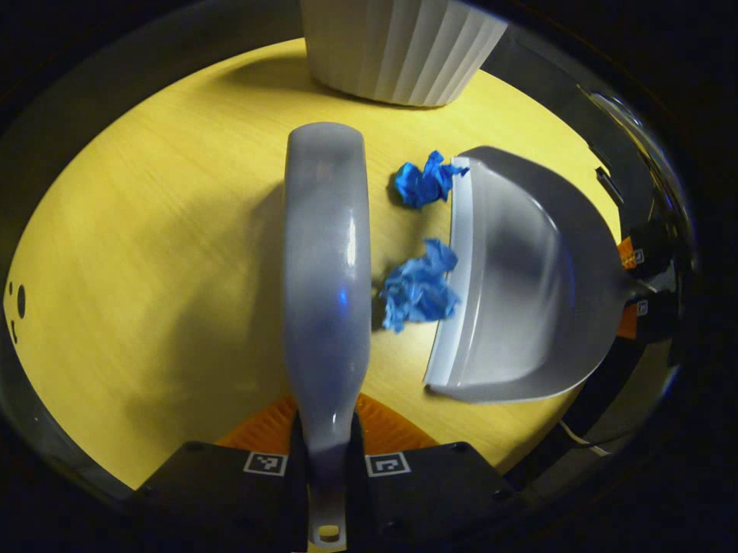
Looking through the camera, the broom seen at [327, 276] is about 8.9 cm away.
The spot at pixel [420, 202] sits 16.3 cm from the camera.
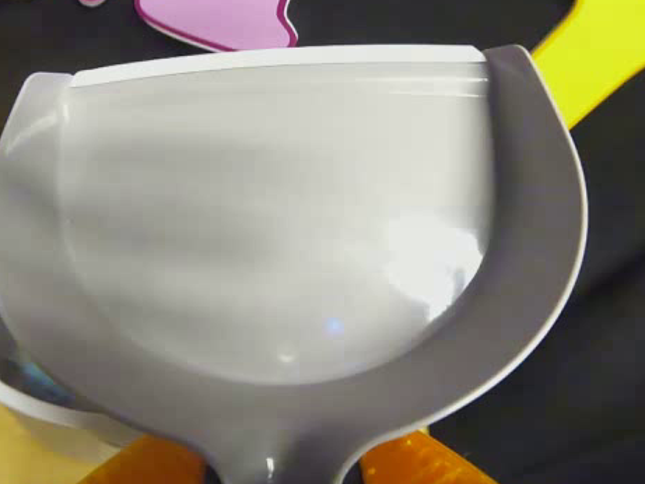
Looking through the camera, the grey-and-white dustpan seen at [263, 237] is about 15.0 cm away.
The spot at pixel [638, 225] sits 55.4 cm from the camera.
